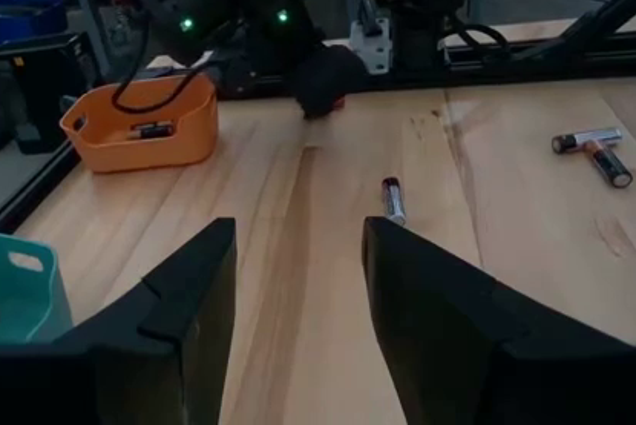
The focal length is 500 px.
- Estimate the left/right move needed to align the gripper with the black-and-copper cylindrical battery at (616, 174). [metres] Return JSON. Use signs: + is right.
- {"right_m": 0.255}
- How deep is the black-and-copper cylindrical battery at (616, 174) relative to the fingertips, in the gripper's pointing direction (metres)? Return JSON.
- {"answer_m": 0.234}
